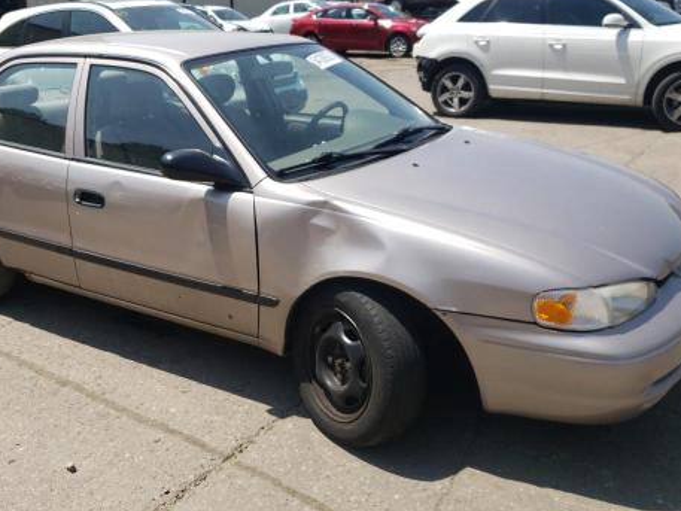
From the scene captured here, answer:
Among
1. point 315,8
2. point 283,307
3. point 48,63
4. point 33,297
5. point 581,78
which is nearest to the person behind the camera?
point 283,307

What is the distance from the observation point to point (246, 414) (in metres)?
3.55

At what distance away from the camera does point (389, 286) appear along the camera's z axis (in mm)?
3075

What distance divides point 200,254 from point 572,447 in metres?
1.74

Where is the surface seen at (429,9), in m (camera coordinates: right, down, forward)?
(2.95, -8.15, 26.80)

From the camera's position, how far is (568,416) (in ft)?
9.55

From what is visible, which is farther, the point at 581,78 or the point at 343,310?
the point at 581,78

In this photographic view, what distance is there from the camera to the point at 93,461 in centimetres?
321

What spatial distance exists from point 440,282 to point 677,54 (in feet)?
24.7

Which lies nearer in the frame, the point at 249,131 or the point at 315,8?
the point at 249,131

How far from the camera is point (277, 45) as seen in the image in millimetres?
4179

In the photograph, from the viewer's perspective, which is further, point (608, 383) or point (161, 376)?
point (161, 376)

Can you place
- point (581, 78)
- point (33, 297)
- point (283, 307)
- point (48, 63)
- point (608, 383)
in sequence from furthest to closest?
1. point (581, 78)
2. point (33, 297)
3. point (48, 63)
4. point (283, 307)
5. point (608, 383)

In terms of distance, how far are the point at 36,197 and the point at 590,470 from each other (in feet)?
9.54

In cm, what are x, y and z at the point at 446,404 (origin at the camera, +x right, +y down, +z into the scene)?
(46, 66, 359)

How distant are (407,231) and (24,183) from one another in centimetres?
219

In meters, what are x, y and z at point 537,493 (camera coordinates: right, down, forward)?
(0.72, 0.87, 2.99)

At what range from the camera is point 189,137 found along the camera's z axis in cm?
359

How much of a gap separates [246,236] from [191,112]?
671mm

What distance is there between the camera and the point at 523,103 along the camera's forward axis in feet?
38.7

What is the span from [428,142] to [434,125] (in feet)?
1.02

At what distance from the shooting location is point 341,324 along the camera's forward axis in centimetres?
318

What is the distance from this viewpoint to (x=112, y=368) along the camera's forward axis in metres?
3.98
